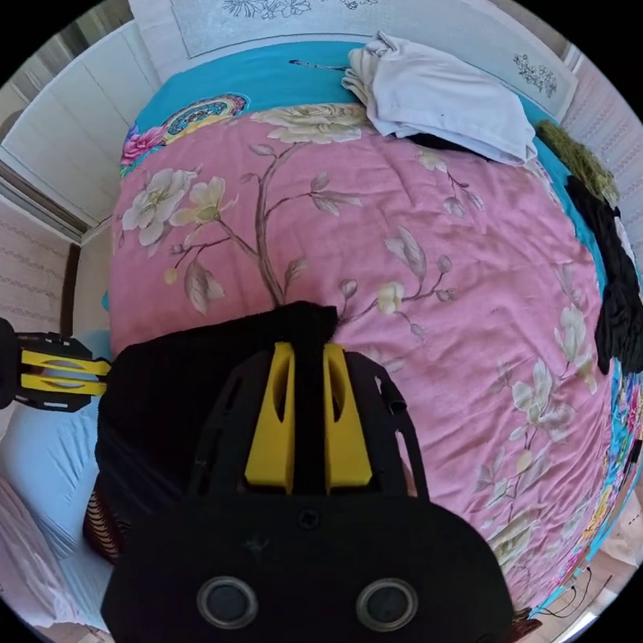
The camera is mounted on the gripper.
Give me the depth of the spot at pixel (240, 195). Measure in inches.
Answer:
8.4 in.
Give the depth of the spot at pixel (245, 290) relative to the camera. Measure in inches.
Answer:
7.7 in.
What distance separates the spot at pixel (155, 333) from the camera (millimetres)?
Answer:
190 mm.
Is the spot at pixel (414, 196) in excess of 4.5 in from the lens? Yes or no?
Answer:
Yes.
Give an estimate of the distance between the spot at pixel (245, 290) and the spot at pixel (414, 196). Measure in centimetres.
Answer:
21.7 cm.
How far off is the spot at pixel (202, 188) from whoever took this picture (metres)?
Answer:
0.217 m.
